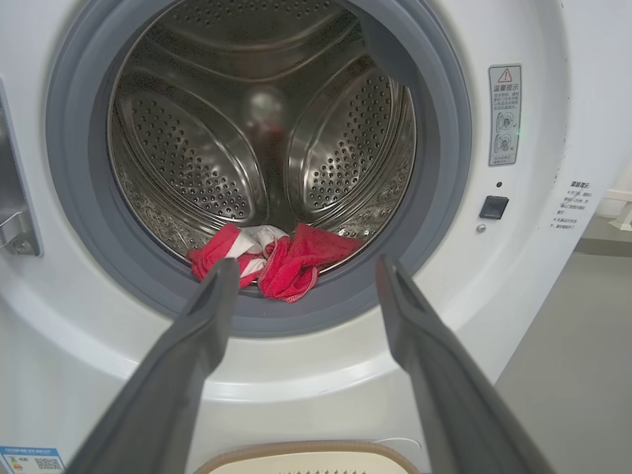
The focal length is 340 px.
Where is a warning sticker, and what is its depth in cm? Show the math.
Pixel: (506, 89)
Endpoints: (505, 66), (505, 164)
Apparent span = 164 - 66 = 98 px
Physical span: about 8.1 cm
Depth = focal length * physical span / apparent span = 340 * 8.1 / 98 = 28.1 cm
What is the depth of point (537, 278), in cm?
35.2
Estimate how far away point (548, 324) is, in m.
0.974
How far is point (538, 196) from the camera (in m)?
0.310
